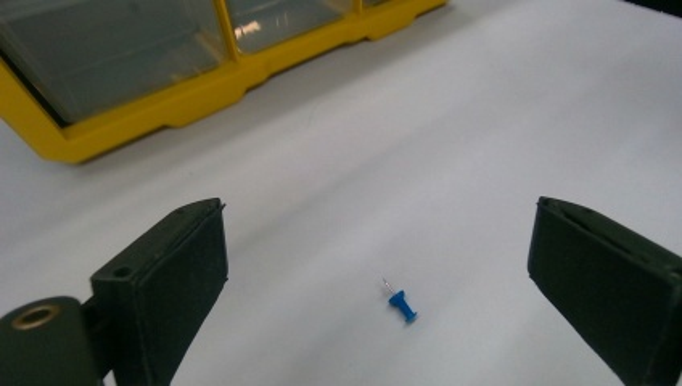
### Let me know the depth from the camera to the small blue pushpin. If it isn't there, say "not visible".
about 16.7 cm

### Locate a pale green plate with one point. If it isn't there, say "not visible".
not visible

